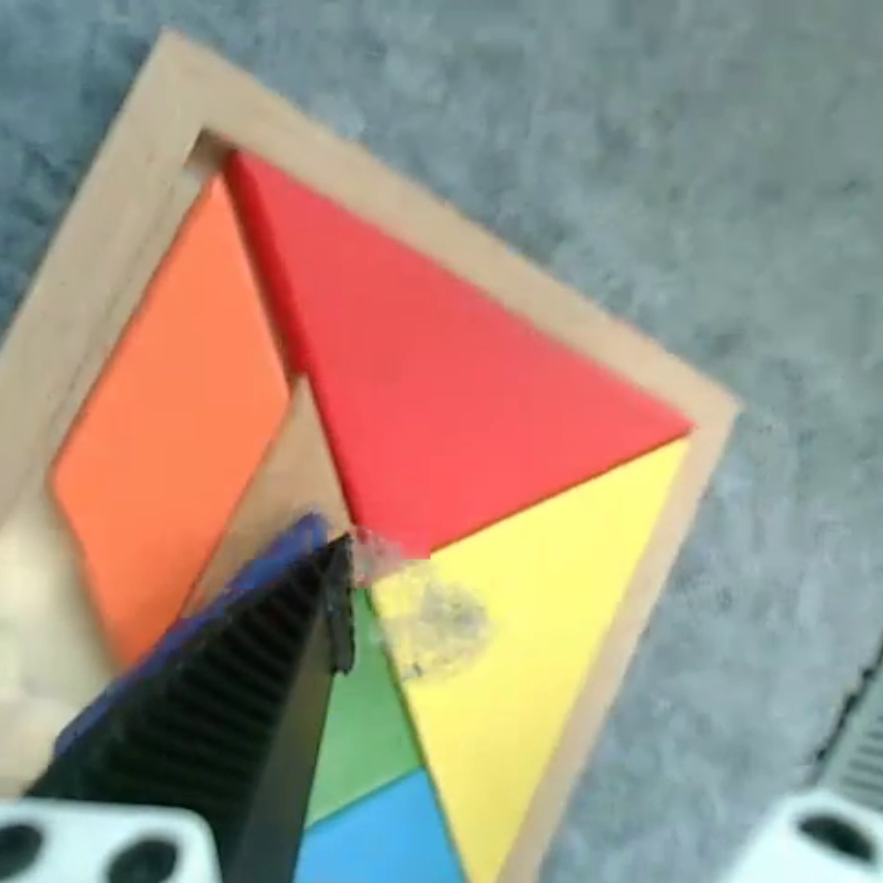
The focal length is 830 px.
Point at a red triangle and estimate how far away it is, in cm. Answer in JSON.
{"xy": [438, 387], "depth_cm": 13.3}
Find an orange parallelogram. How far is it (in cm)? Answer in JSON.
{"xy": [172, 425], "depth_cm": 11.8}
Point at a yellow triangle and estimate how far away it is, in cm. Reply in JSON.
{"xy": [549, 624], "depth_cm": 14.7}
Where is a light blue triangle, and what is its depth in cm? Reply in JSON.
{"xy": [385, 839], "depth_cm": 13.8}
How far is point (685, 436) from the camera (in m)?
0.16
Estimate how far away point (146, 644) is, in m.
0.12
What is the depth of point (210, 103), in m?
0.12
